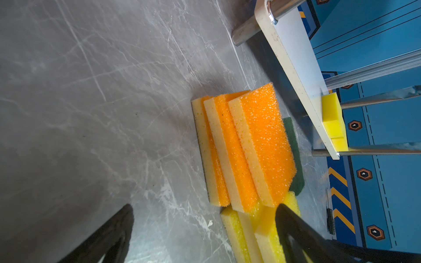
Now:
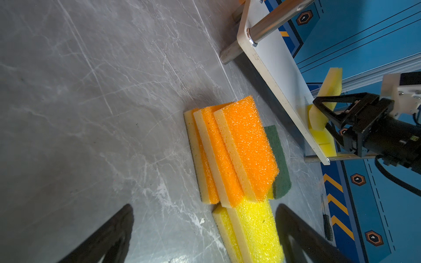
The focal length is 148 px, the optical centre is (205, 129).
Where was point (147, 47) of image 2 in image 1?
[149, 18]
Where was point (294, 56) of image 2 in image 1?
[310, 40]
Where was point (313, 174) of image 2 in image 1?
[319, 168]
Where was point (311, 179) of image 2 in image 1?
[317, 173]
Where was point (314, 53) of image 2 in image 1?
[330, 38]
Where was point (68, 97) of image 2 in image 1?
[46, 78]
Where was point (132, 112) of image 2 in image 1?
[131, 98]
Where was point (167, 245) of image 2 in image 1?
[172, 253]
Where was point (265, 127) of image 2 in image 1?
[283, 121]
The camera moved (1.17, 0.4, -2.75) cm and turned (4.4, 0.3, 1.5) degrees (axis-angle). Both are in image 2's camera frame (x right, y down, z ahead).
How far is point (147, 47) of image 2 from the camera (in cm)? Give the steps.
In image 1: (149, 18)
Lens distortion: small, but non-square pixels can throw off triangulation
Depth by eye ≈ 18.7 cm
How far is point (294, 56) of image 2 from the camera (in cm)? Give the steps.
In image 1: (310, 40)
Lens distortion: small, but non-square pixels can throw off triangulation
Depth by eye ≈ 61.9 cm
